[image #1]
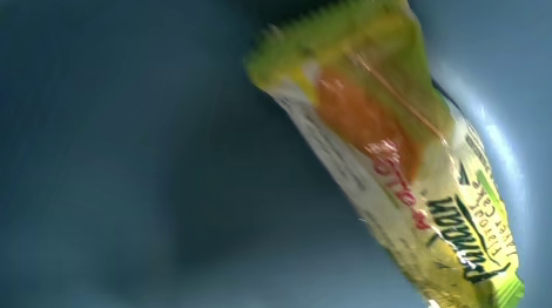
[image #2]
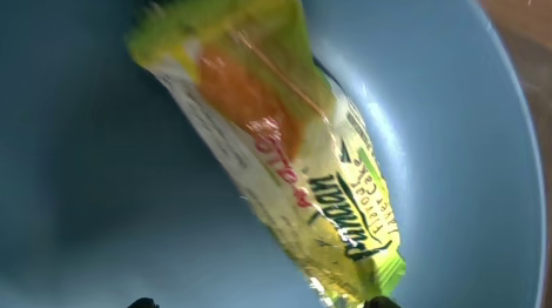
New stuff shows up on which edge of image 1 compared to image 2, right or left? left
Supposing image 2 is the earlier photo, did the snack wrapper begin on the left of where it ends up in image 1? yes
